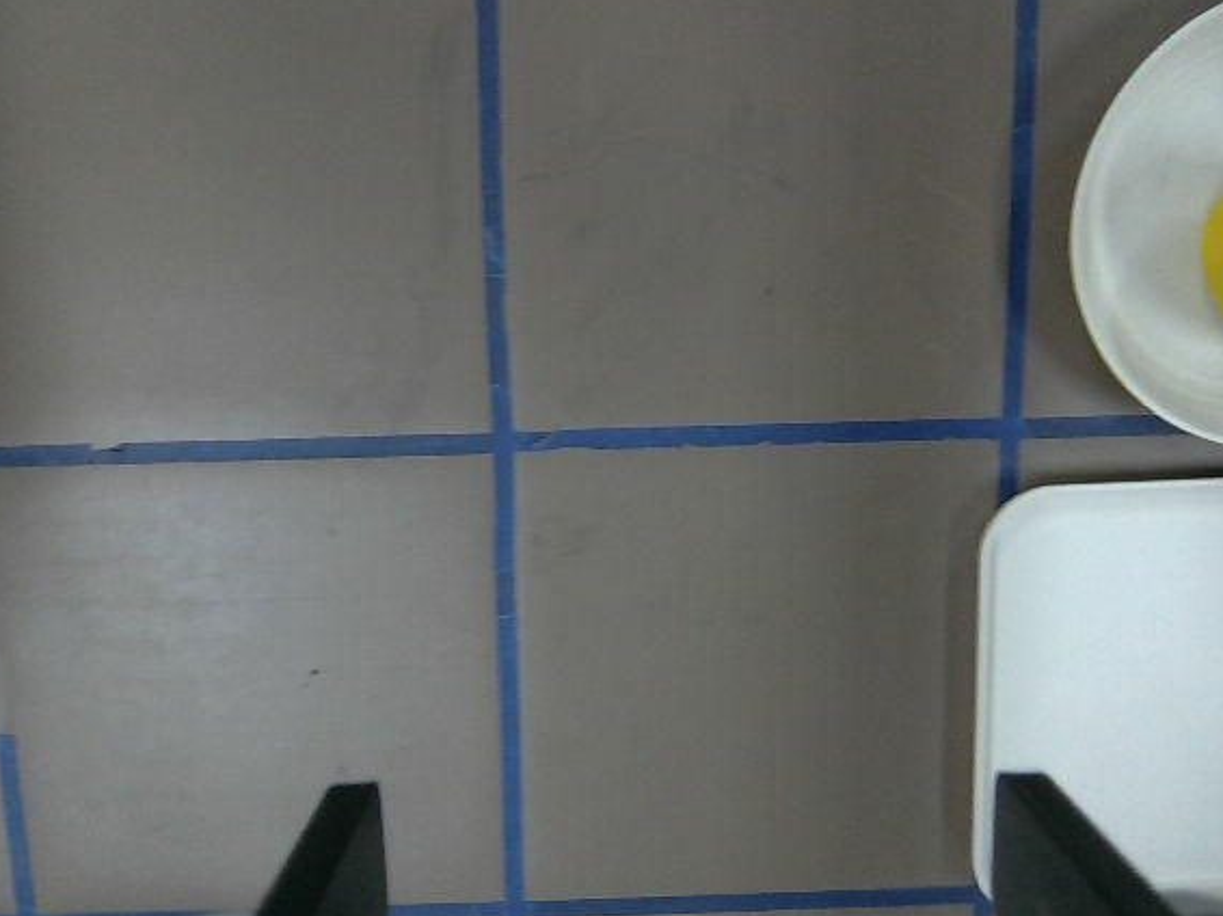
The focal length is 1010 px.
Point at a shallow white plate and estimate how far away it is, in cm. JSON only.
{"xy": [1204, 109], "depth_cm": 44.5}
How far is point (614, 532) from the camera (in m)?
0.477
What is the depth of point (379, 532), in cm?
47.6
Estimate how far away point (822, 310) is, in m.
0.461
